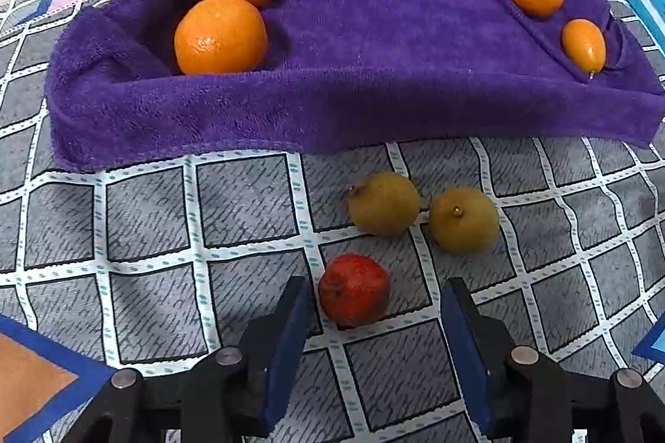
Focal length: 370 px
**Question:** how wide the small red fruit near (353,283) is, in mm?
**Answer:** around 23 millimetres

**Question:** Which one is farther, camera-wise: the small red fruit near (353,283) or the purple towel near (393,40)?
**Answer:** the purple towel

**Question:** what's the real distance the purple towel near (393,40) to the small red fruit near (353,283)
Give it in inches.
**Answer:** around 5 inches

